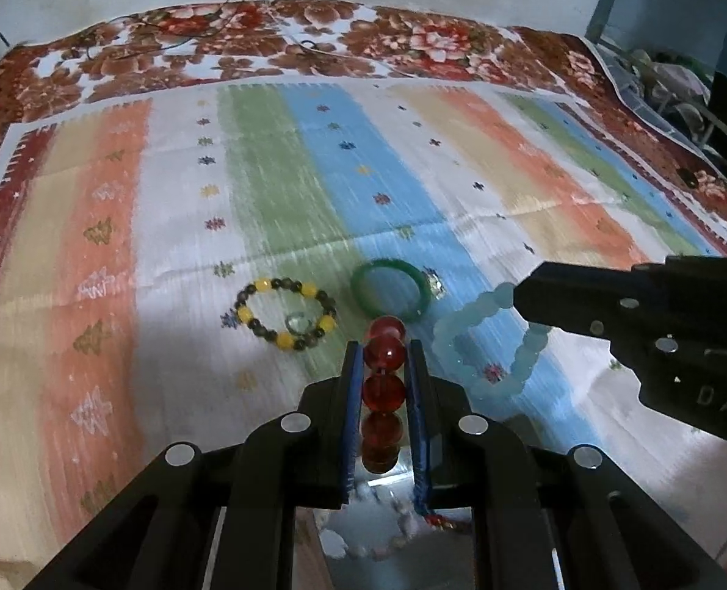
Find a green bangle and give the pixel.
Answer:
(390,287)

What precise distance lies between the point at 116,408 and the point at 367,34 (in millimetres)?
927

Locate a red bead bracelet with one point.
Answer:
(384, 391)

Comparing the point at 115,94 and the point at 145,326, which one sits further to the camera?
the point at 115,94

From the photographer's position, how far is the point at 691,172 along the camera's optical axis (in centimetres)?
71.6

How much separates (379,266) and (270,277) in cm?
10.4

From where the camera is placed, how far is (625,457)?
0.251 m

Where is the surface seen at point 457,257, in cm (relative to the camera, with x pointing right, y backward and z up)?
(9.9, -38.7, 3.9)

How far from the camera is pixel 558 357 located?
12.59 inches

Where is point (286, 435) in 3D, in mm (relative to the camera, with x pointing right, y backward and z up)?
(-17, -77, -31)

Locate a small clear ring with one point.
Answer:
(298,324)

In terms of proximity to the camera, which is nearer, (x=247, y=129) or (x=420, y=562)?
(x=420, y=562)

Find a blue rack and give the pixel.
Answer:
[682, 13]

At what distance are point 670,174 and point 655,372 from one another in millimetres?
998

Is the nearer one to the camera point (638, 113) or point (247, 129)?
point (247, 129)

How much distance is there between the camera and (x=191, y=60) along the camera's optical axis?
1.972 ft

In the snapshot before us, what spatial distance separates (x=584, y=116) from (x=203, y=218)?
0.995 m

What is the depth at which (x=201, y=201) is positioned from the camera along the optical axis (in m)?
0.377

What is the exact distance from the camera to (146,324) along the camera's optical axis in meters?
0.278

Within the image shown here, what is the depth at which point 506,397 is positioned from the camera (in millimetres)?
289

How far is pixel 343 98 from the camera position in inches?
22.91
